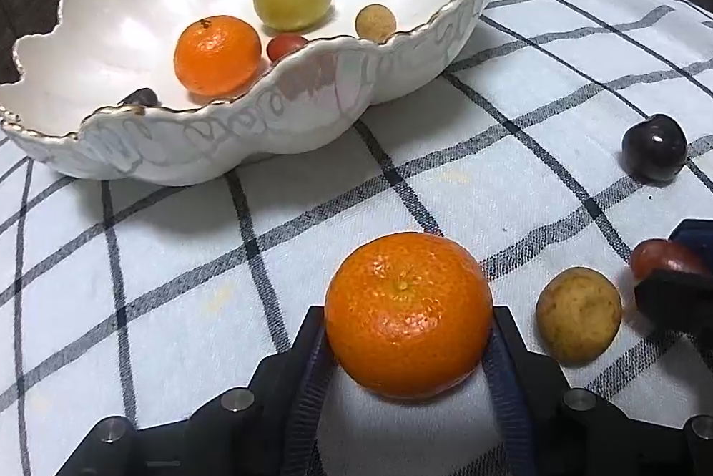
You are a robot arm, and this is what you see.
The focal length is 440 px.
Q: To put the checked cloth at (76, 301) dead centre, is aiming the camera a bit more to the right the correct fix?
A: no
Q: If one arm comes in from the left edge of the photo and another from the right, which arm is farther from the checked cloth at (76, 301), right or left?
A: right
